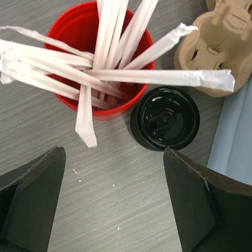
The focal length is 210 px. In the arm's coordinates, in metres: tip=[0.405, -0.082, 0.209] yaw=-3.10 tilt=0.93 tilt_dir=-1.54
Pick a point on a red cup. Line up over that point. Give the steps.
Red cup: at (68, 36)
Spot straight below the gripper: (113, 144)
Error right in the image ≈ -0.049 m
Error up in the image ≈ 0.120 m
Image right, in the arm's axes = (cos(yaw), sin(yaw)) = (cos(-3.10), sin(-3.10)) = (-0.999, -0.042)
Image up, in the arm's axes = (-sin(yaw), cos(yaw)) = (0.042, -0.999)
Move = error right * image right + error up * image up = -0.049 * (-0.999, -0.042) + 0.120 * (0.042, -0.999) = (0.054, -0.118) m
New position = tip + move = (0.405, -0.082) + (0.054, -0.118) = (0.459, -0.200) m
Length of the move = sqrt(0.054^2 + (-0.118)^2) = 0.130 m
Lined up already (within 0.02 m)? 0.130 >= 0.02, so no
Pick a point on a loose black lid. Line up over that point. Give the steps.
Loose black lid: at (165, 118)
Spot straight below the gripper: (113, 144)
Error right in the image ≈ 0.073 m
Error up in the image ≈ 0.038 m
Image right, in the arm's axes = (cos(yaw), sin(yaw)) = (cos(-3.10), sin(-3.10)) = (-0.999, -0.042)
Image up, in the arm's axes = (-sin(yaw), cos(yaw)) = (0.042, -0.999)
Move = error right * image right + error up * image up = 0.073 * (-0.999, -0.042) + 0.038 * (0.042, -0.999) = (-0.071, -0.041) m
New position = tip + move = (0.405, -0.082) + (-0.071, -0.041) = (0.334, -0.123) m
Length of the move = sqrt((-0.071)^2 + (-0.041)^2) = 0.082 m
Lined up already (within 0.02 m)? 0.082 >= 0.02, so no
